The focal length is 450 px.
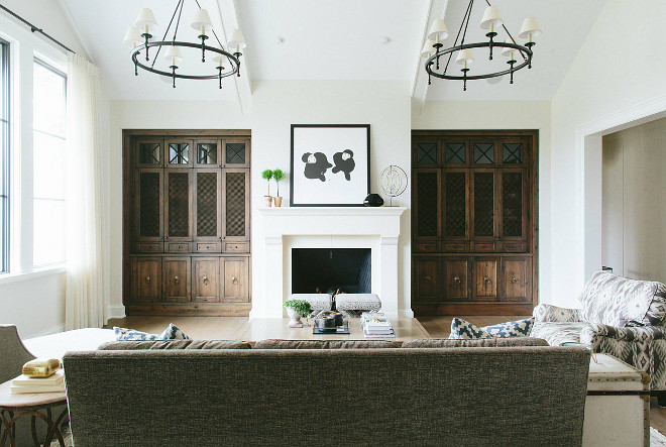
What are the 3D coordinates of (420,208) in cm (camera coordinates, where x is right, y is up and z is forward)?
(120, 21, 621)

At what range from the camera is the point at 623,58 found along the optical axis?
179 inches

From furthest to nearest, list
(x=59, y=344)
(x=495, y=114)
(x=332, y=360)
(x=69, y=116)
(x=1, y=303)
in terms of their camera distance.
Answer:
1. (x=495, y=114)
2. (x=69, y=116)
3. (x=1, y=303)
4. (x=59, y=344)
5. (x=332, y=360)

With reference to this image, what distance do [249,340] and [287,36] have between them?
3525mm

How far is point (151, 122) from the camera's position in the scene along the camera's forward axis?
601 cm

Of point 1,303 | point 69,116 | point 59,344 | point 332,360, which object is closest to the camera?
point 332,360

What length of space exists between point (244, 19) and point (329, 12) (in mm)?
948

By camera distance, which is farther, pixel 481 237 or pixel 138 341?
pixel 481 237

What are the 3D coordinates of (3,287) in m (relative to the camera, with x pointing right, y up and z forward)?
(-3.02, -0.58, 4.13)

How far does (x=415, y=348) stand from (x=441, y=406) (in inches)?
9.7

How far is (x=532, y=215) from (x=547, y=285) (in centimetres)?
96

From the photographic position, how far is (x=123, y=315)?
6.01m

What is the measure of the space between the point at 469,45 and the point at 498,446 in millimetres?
2392

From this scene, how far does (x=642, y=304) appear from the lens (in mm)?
3381

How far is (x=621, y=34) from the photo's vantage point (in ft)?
15.1

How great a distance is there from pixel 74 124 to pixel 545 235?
6003mm

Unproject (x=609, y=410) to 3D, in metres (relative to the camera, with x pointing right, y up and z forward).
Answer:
(1.23, -0.83, 2.00)

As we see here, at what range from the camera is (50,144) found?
4992 millimetres

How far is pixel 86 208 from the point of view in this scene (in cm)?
526

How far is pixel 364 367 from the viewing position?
1.81m

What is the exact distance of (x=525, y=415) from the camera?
1834 mm

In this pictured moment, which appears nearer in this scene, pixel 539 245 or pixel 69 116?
pixel 69 116

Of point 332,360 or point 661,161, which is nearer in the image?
point 332,360
